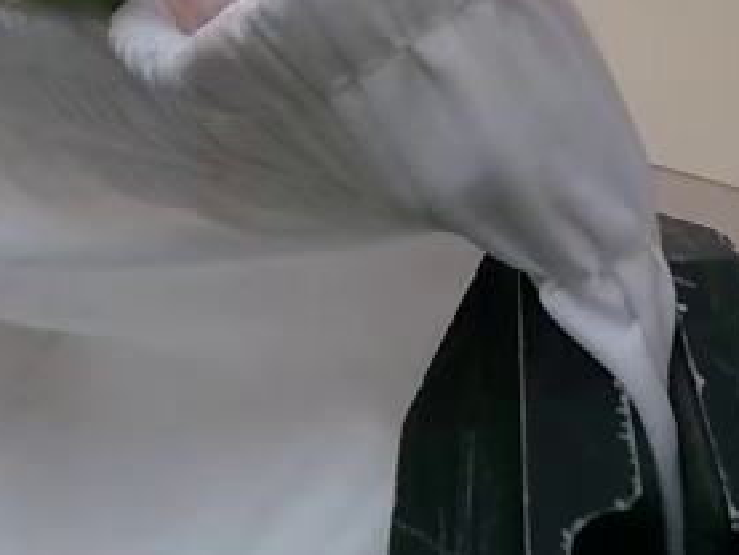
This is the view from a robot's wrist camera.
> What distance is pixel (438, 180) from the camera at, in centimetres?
6.9 centimetres
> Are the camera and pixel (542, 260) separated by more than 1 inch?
yes
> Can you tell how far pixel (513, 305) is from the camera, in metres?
0.070 metres
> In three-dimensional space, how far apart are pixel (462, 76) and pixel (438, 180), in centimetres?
0.7 centimetres
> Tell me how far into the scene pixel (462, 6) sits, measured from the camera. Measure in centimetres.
6.6 centimetres
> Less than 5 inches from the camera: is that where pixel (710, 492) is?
yes
